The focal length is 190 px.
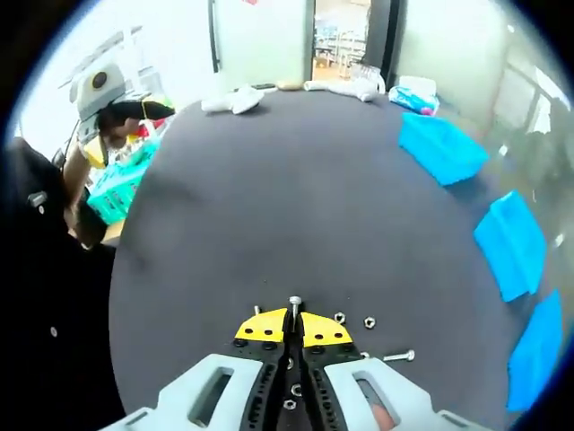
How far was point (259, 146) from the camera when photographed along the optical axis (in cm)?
23.8

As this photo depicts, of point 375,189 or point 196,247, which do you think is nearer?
point 196,247

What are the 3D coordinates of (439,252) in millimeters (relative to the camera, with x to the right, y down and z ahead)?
(144, 31, 150)

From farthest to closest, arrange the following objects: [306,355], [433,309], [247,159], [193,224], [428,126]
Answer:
1. [428,126]
2. [247,159]
3. [193,224]
4. [433,309]
5. [306,355]

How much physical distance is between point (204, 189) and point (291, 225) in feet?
0.355

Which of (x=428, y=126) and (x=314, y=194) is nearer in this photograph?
(x=314, y=194)

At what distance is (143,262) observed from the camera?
0.138 m

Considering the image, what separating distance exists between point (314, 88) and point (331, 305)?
1.623 ft

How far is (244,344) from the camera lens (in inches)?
2.65

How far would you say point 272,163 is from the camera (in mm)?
216

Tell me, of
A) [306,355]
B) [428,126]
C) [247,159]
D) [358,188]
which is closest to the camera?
[306,355]

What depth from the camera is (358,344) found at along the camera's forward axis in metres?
0.108

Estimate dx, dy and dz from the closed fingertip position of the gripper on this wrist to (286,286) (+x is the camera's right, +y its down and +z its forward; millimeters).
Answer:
(-18, -8, 7)

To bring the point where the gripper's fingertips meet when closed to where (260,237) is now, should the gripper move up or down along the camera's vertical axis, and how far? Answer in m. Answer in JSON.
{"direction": "up", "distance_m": 0.043}

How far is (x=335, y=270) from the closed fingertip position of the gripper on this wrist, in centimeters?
3.0

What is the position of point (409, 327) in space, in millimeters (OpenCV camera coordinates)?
(88, 81, 112)

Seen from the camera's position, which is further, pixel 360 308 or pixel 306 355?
pixel 360 308

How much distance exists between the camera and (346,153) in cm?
23.2

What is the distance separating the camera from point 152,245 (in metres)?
0.149

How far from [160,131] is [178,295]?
5.470 feet

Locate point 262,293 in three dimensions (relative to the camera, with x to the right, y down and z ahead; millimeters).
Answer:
(-25, 52, 131)

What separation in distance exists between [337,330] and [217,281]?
0.320 ft

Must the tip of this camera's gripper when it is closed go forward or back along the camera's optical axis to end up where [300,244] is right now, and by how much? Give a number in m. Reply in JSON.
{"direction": "forward", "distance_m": 0.028}

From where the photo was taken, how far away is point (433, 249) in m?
0.152

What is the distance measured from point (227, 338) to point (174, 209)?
143 millimetres

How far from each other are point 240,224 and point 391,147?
9.64 inches

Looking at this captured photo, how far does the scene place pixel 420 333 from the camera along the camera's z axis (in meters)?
0.108
